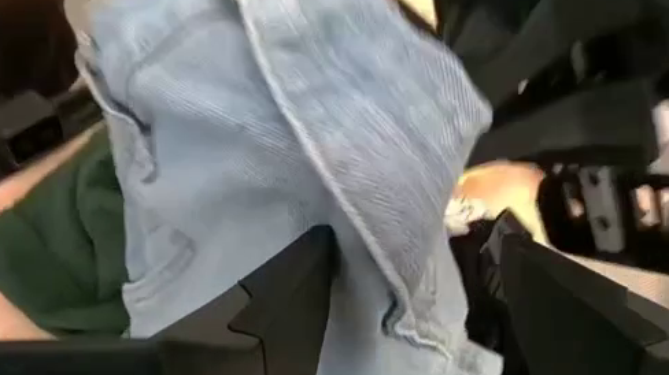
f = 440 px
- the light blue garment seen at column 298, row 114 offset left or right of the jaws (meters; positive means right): -0.029
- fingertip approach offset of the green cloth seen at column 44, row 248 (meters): 0.186
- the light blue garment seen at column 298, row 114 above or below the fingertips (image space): above
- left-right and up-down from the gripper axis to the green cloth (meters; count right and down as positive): (-0.256, 0.108)
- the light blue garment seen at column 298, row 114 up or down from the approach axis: up
